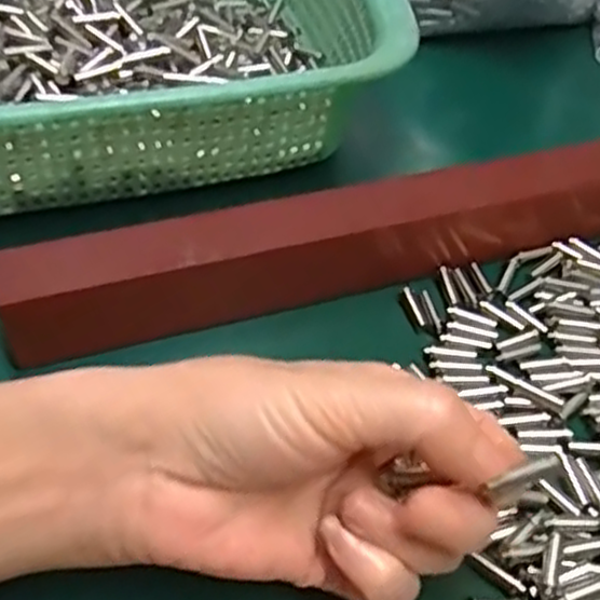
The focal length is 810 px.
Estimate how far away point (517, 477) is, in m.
0.21
